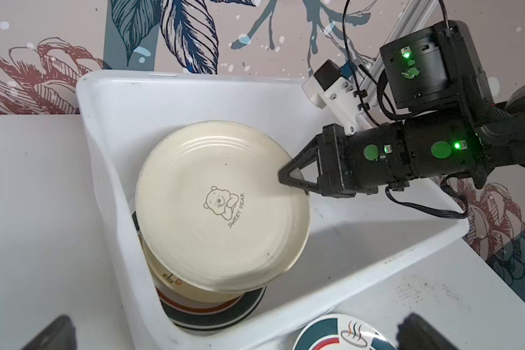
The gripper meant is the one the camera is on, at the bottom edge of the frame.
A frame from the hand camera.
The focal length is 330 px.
- hand lateral shift for the bear drawing @ column 219, row 201: Left 0.6 inches
